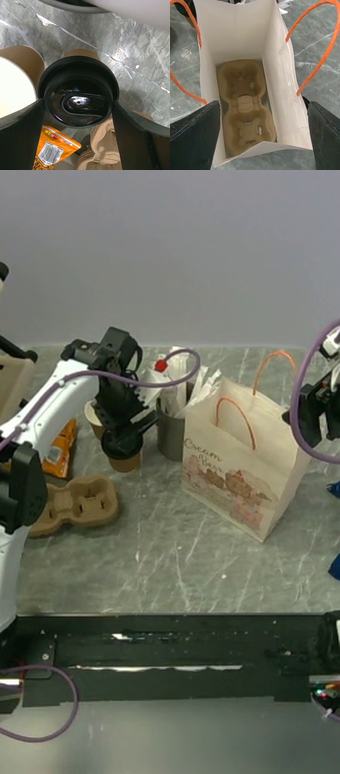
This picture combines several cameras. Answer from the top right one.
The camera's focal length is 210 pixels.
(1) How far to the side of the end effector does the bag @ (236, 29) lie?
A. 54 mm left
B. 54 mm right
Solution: A
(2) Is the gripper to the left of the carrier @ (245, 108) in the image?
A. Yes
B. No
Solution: B
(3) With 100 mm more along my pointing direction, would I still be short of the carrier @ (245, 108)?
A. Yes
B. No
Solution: A
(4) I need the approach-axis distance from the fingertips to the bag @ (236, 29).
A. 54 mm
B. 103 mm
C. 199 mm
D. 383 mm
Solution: C
